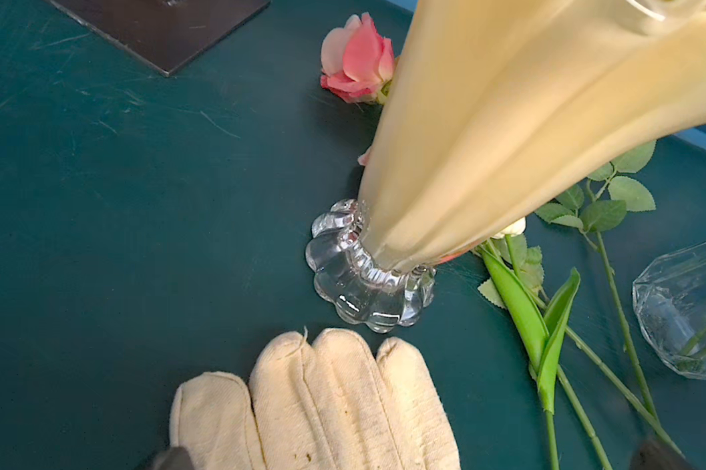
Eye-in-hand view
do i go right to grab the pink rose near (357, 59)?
no
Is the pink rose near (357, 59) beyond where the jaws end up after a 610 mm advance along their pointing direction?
no
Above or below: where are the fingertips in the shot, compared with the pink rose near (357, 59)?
below
